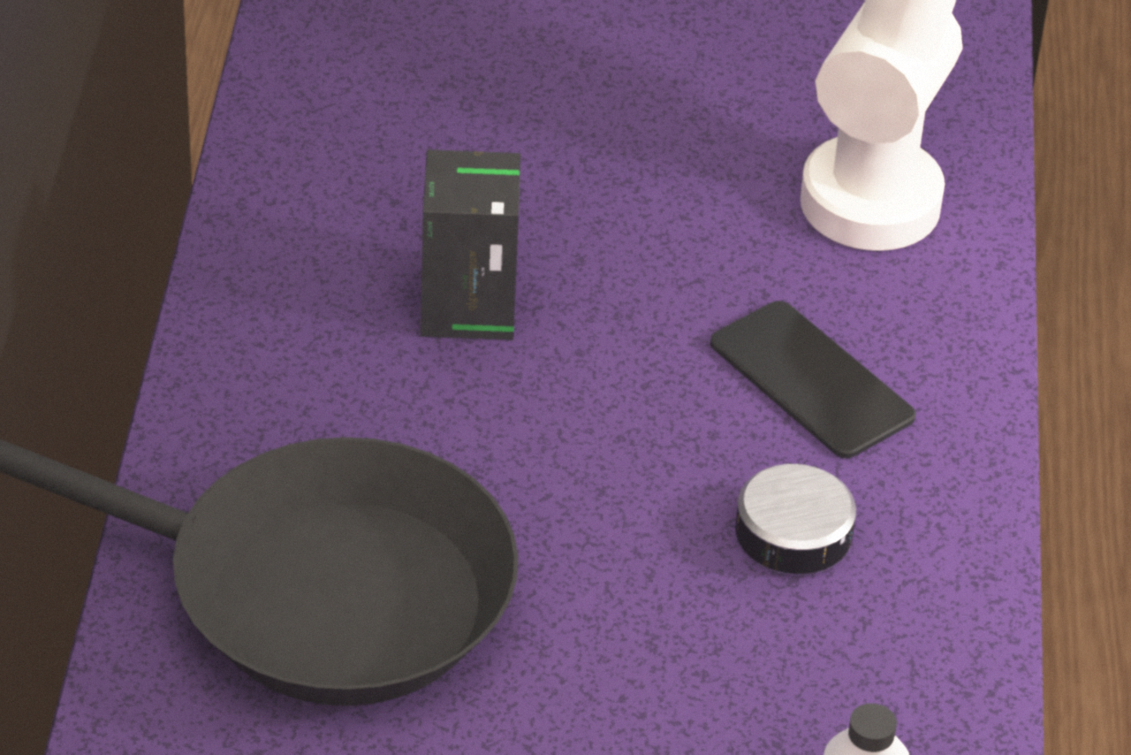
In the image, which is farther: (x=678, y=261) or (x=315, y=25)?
(x=315, y=25)

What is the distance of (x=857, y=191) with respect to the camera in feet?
8.808

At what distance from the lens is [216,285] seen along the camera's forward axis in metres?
2.635

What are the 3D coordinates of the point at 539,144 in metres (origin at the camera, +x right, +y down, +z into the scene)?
(-0.021, -0.190, 2.773)

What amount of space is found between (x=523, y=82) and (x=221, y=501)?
22.39 inches

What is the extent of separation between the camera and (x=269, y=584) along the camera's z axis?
2405 millimetres

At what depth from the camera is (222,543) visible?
2.418 metres

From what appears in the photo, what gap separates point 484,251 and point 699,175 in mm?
281

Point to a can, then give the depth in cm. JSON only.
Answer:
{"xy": [795, 519], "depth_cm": 243.0}

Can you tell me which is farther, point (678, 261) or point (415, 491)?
point (678, 261)

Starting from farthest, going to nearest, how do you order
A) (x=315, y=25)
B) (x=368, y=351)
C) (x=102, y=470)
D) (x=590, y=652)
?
1. (x=102, y=470)
2. (x=315, y=25)
3. (x=368, y=351)
4. (x=590, y=652)

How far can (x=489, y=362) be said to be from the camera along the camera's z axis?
101.78 inches

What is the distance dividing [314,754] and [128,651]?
0.160 m

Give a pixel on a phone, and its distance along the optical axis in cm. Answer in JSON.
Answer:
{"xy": [813, 379], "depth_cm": 257.4}

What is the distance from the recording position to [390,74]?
2.830 metres

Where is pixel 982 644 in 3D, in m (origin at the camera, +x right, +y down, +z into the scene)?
(0.293, 0.188, 2.398)

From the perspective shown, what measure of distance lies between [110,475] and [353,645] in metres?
0.894

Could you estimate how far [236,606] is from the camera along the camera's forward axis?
7.839ft

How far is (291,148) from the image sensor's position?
2.757m
